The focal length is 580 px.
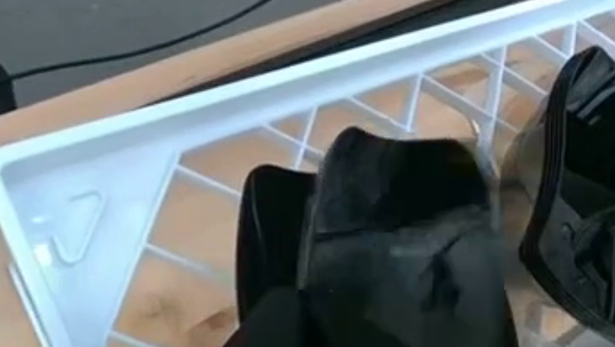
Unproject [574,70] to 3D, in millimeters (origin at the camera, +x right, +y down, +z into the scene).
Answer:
(87, -33, 201)

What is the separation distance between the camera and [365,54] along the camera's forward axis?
20.1 centimetres

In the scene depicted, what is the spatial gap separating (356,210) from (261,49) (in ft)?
0.846

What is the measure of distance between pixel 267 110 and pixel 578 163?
4.60 inches

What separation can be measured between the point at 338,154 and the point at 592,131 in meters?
0.130

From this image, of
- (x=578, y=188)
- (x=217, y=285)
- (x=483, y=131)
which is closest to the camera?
(x=578, y=188)

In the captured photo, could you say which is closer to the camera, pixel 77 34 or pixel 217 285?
pixel 217 285

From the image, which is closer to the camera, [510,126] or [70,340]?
[70,340]

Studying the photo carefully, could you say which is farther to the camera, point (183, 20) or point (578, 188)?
point (183, 20)

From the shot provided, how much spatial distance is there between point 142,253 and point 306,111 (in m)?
0.073

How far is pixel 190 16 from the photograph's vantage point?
135.1 cm

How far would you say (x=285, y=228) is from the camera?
0.131 m

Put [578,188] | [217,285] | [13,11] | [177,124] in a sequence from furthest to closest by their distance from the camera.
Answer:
[13,11] → [217,285] → [578,188] → [177,124]

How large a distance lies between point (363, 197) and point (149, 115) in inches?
2.59

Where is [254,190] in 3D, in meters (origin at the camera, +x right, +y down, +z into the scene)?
(-0.013, 0.004, 0.135)

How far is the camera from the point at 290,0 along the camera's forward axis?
150.2 cm

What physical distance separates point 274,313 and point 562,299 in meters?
0.115

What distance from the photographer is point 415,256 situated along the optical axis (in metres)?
0.125

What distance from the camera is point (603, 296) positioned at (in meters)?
0.188

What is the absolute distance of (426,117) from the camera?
0.226m

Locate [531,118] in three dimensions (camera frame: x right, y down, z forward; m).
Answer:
(0.076, -0.018, 0.208)

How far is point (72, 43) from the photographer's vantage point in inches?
47.15

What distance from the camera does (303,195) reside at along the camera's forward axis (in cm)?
13.6
